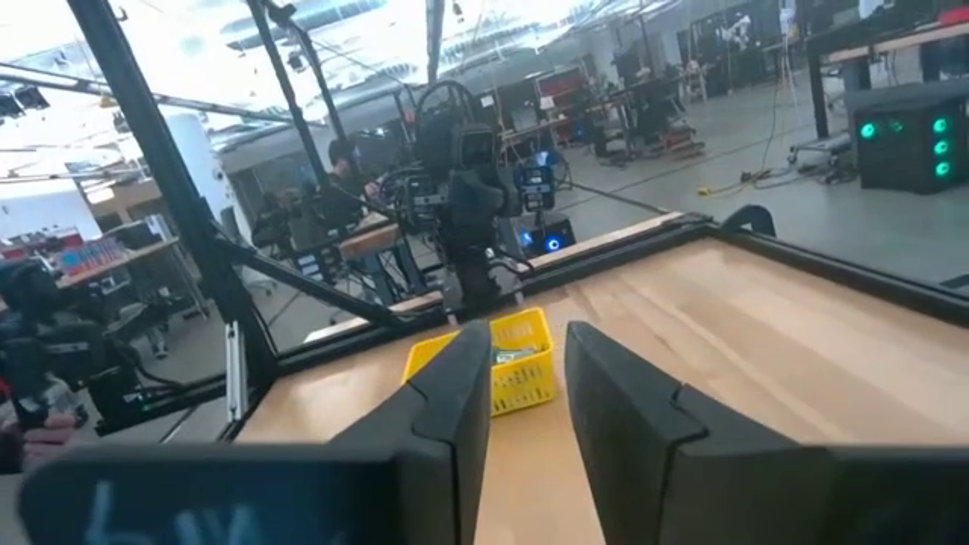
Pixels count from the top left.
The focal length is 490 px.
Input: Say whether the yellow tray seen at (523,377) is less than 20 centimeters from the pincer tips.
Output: No.
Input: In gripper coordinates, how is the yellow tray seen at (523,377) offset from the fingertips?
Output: Right: 2.6 centimeters; down: 19.8 centimeters; forward: 29.7 centimeters.
